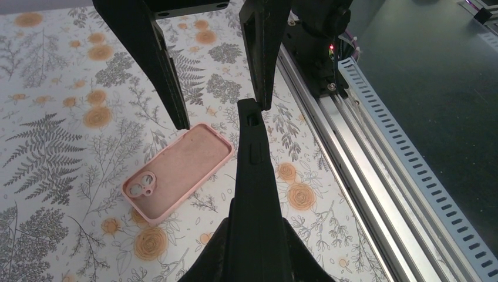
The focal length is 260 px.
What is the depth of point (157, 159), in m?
0.364
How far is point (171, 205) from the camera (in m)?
0.331
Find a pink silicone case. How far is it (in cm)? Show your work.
Pixel: (173, 174)
Edge pixels: (136, 208), (218, 132)
Size in pixels = √((218 - 136)² + (208 - 132)²) = 112 px
True size ≈ 15.4 cm
Distance from the camera = focal length · true size / size in pixels = 260 · 15.4 / 112 = 35.8 cm
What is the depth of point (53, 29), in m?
0.482
